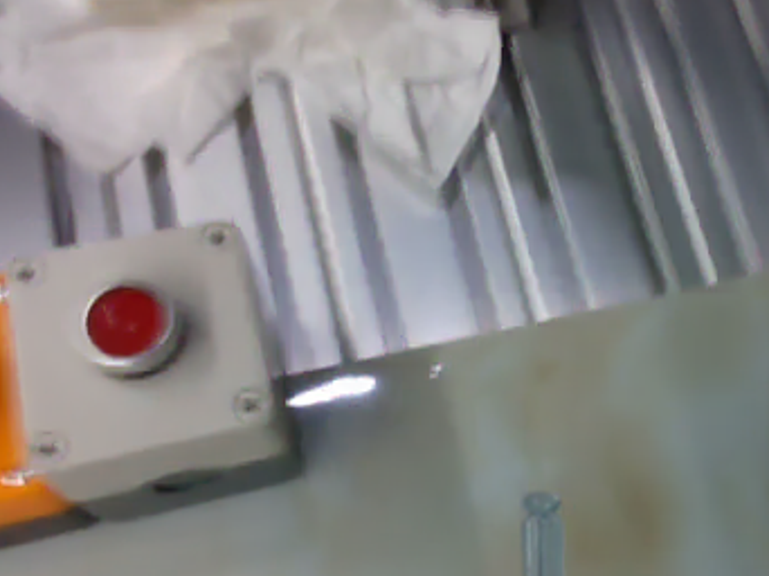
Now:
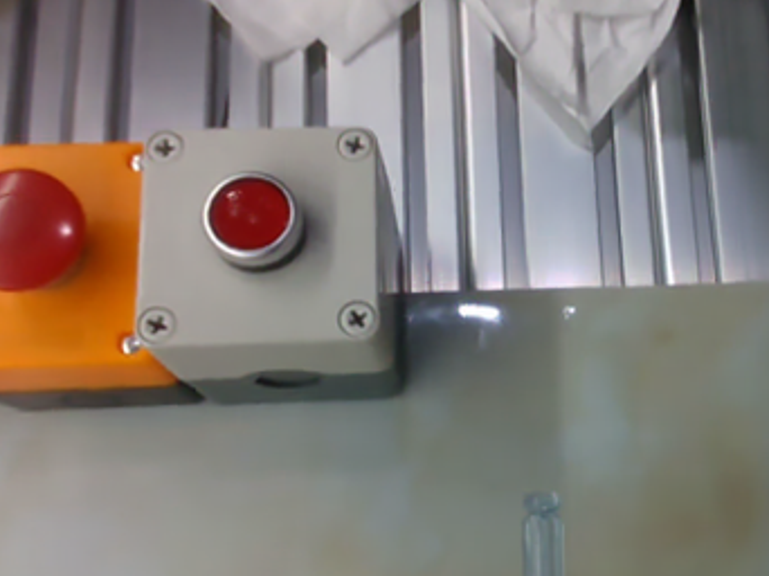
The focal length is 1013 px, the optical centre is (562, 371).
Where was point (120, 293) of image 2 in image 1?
[1, 427]
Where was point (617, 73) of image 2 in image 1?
[454, 130]
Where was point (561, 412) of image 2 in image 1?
[462, 461]
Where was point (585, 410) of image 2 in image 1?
[485, 454]
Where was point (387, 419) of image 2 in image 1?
[293, 501]
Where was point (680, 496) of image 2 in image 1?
[590, 517]
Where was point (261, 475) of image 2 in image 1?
out of view
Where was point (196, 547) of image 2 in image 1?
out of view
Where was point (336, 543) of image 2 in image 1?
out of view
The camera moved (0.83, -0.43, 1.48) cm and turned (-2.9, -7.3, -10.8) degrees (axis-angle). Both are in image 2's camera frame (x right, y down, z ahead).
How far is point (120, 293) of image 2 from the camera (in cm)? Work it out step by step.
Same point in image 1: (1, 427)
Lens distortion: small
Corrected for the turn = (1, 427) rotated by (2.9, 7.3, 10.8) degrees = (162, 286)
Shift in x = 162 − 120 = 42 px
Pixels from centre = 162 − 562 = -400 px
Depth = (focal length × move right − pixels from centre × move ahead) ÷ shift = (1013 × 0.83 − (-400) × 1.48) ÷ 42 = (840.79 − (-592)) ÷ 42 = 1432.79 ÷ 42 = 34.1 cm
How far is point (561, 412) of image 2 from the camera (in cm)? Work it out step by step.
Same point in image 1: (462, 461)
Lens distortion: small
Corrected for the turn = (462, 461) rotated by (2.9, 7.3, 10.8) degrees = (581, 401)
Shift in x = 581 − 561 = 20 px
Pixels from centre = 581 − 562 = 19 px
Depth = (focal length × move right − pixels from centre × move ahead) ÷ shift = (1013 × 0.83 − 19 × 1.48) ÷ 20 = (840.79 − 28.12) ÷ 20 = 812.67 ÷ 20 = 40.6 cm
